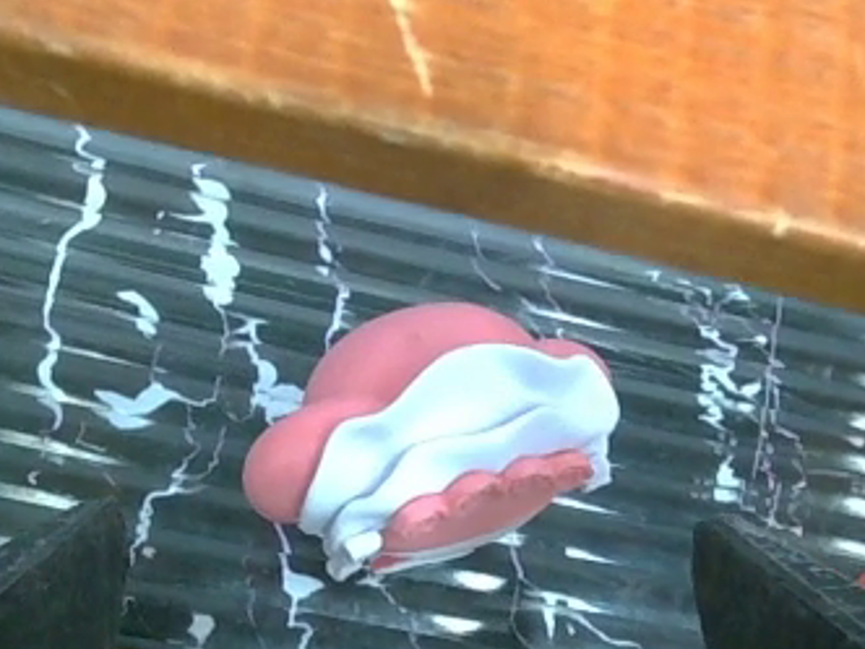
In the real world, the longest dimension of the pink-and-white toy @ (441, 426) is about 5.3 centimeters.
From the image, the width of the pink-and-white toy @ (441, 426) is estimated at 3.7 centimeters.
